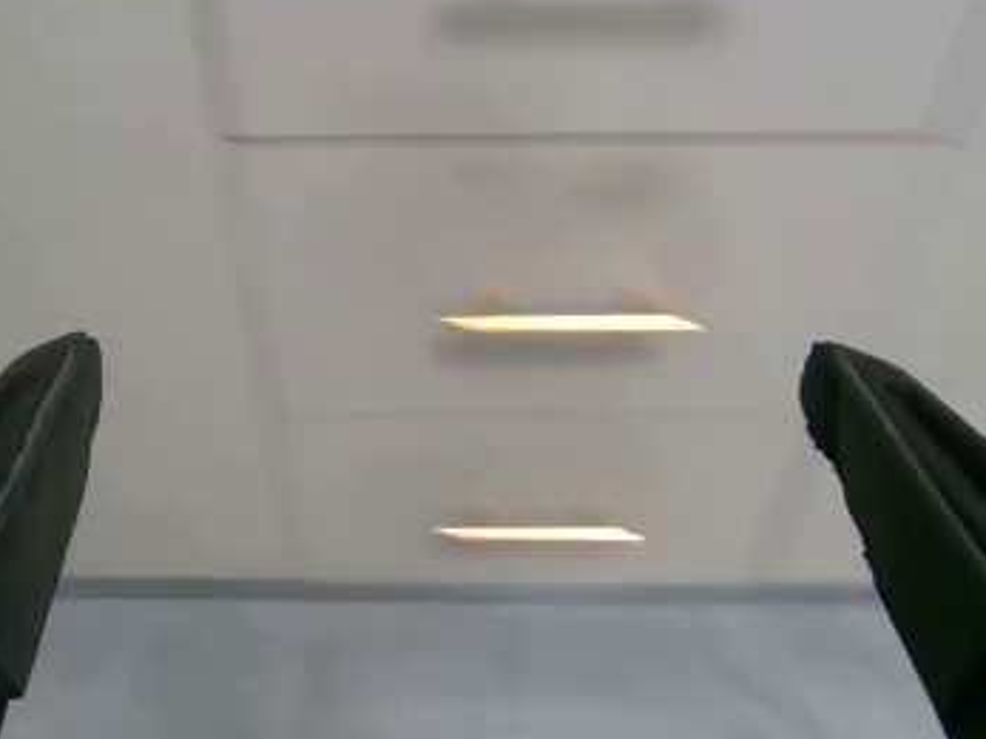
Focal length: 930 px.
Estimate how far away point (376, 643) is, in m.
0.829
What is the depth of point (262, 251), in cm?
58.1
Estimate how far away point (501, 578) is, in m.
0.871
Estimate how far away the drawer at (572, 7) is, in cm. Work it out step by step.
Real size ≈ 37.4 cm
Opposite edges: (223, 7), (967, 7)
Size in pixels = 967 − 223 = 744 px
Depth = focal length × real size ÷ size in pixels = 930 × 37.4 ÷ 744 = 46.8 cm
